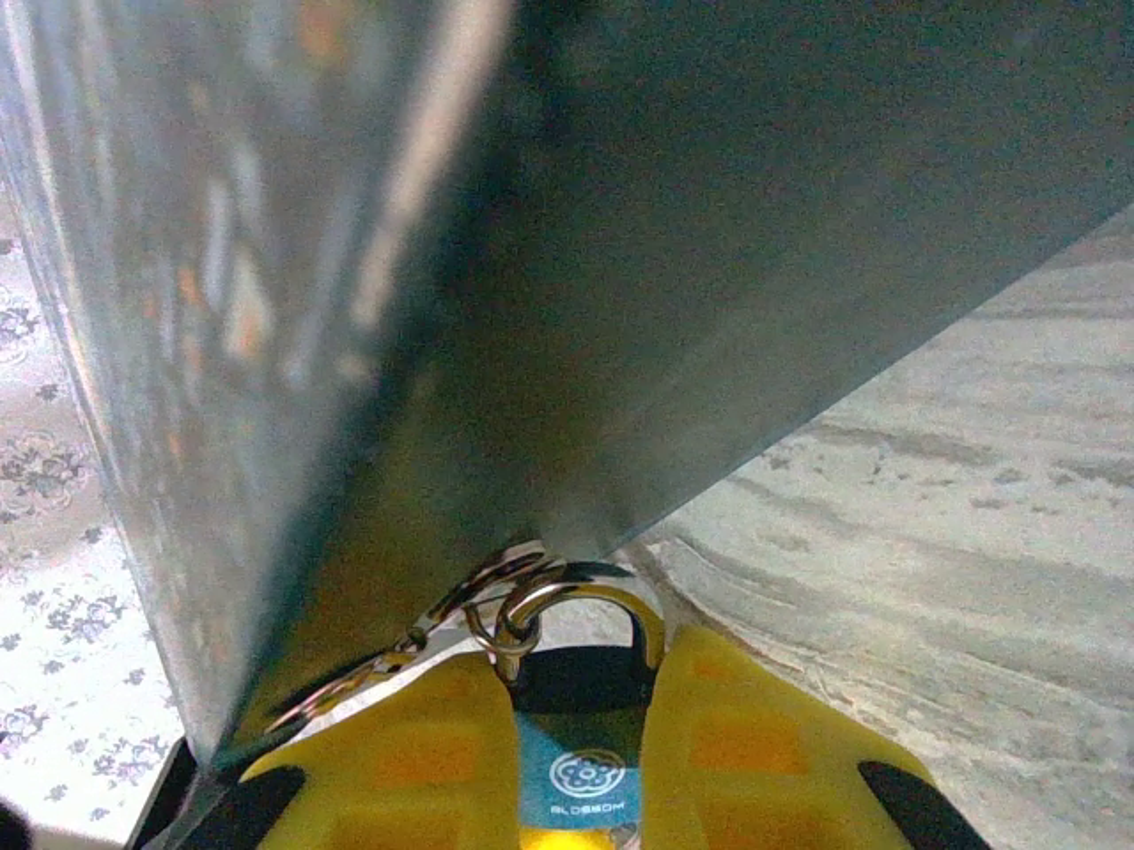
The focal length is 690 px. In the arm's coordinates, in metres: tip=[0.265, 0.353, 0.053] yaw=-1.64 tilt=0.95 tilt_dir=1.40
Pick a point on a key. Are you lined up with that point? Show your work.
Key: at (578, 771)
Where the gripper would land if lowered straight down: (577, 687)
Error right in the picture ≈ 0.004 m
Error up in the picture ≈ -0.010 m
Picture right, in the arm's axes = (cos(yaw), sin(yaw)) = (cos(-1.64), sin(-1.64)) = (-0.069, -0.998)
Picture up, in the arm's axes = (-sin(yaw), cos(yaw)) = (0.998, -0.069)
Move = error right × picture right + error up × picture up = 0.004 × (-0.069, -0.998) + (-0.010) × (0.998, -0.069) = (-0.010, -0.003) m
Target = tip + move = (0.265, 0.353) + (-0.010, -0.003) = (0.255, 0.350) m
Distance to move = √((-0.010)² + (-0.003)²) = 0.010 m
Lined up (within 0.02 m)? 0.010 < 0.02, so yes
